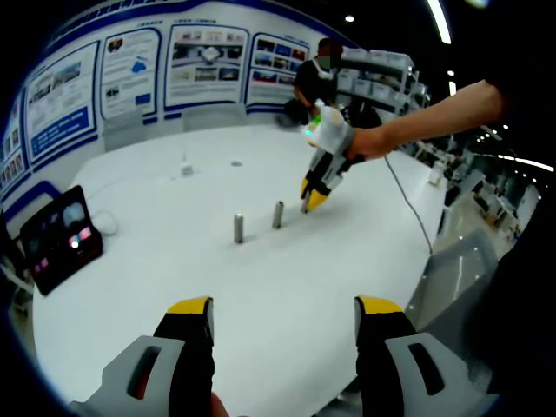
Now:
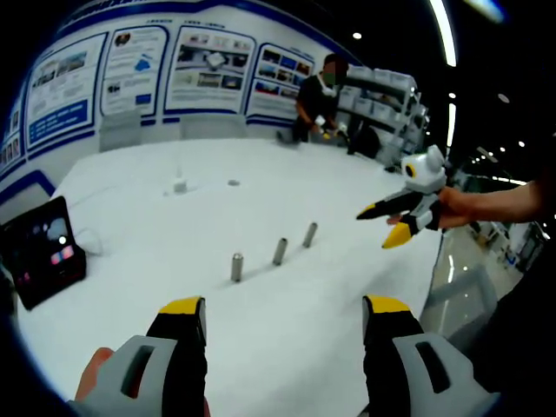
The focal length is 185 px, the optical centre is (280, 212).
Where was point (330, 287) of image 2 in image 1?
[327, 247]
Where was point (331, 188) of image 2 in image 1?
hidden
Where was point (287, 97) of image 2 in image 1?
[286, 84]
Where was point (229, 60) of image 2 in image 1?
[224, 53]
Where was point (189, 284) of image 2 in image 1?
[196, 248]
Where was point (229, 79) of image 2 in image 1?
[226, 71]
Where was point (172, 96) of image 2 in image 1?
[171, 93]
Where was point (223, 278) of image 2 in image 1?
[227, 241]
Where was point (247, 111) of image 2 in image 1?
[246, 100]
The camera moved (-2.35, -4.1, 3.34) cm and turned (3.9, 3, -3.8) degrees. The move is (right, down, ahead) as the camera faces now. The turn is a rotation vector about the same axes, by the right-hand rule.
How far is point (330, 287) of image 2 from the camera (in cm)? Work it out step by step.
Match in image 1: (327, 247)
Lens distortion: too large to triangulate
Depth ~ 30.0 cm
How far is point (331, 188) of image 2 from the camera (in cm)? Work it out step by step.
Match in image 1: hidden, so can't triangulate
Depth ~ 68.7 cm
